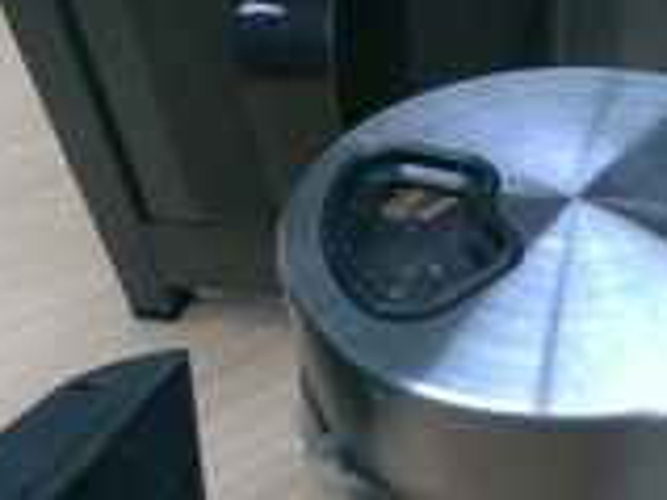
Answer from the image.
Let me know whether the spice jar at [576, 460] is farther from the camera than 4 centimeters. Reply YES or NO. YES
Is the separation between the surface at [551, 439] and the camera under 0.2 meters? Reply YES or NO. YES
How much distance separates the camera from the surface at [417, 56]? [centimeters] 18.3 centimeters
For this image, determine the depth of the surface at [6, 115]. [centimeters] 37.3 centimeters
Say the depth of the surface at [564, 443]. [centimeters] 7.2 centimeters
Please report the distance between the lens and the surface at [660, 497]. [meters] 0.074 meters
